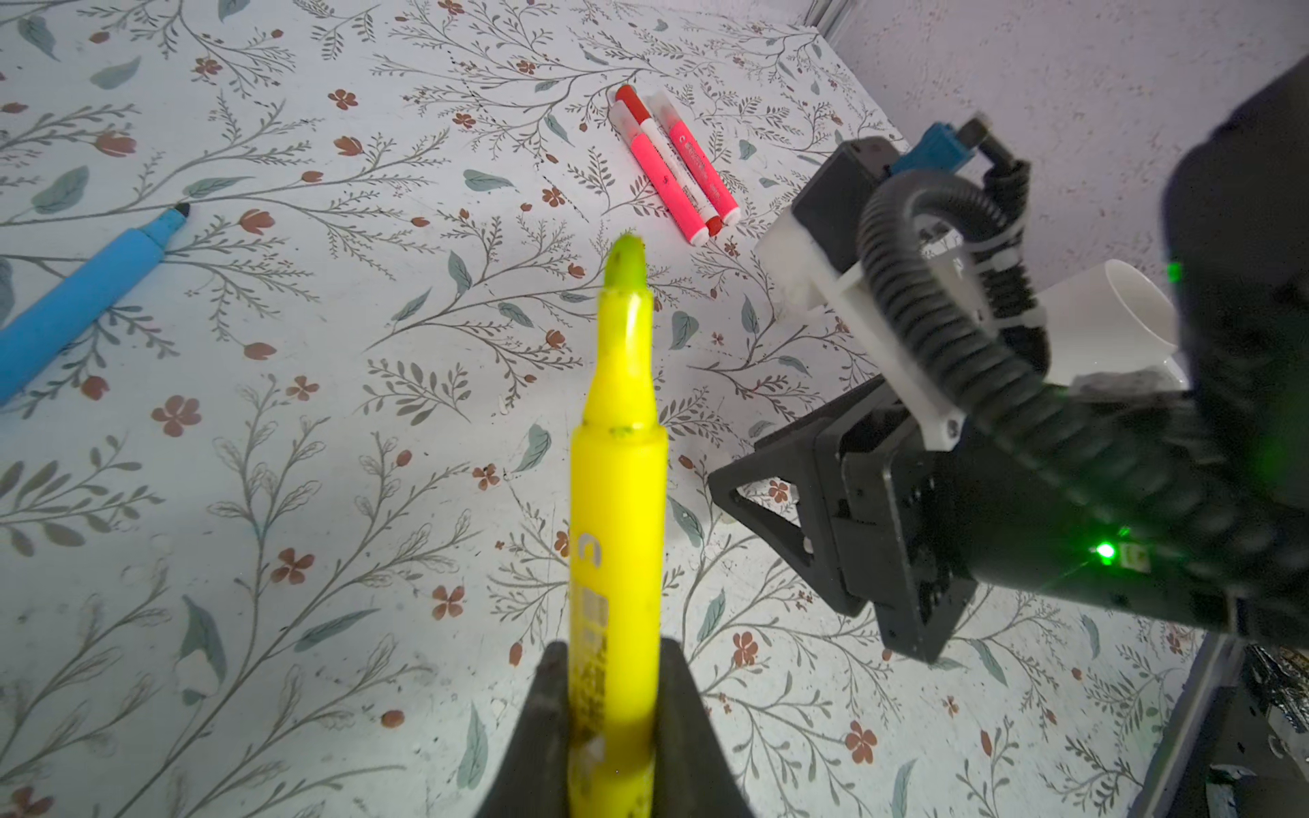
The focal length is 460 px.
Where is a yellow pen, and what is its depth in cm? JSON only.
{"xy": [620, 438], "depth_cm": 6.3}
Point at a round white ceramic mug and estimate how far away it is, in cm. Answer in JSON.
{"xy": [1111, 316], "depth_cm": 35.4}
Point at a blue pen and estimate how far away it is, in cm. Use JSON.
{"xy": [116, 265], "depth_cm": 20.0}
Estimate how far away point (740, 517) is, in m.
0.217
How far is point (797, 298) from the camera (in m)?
0.161
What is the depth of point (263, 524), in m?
0.189
